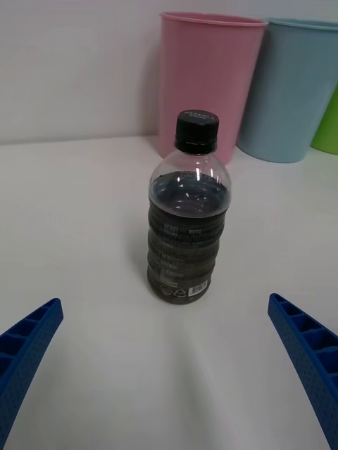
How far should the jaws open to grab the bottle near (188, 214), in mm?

64

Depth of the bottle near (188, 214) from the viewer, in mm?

211

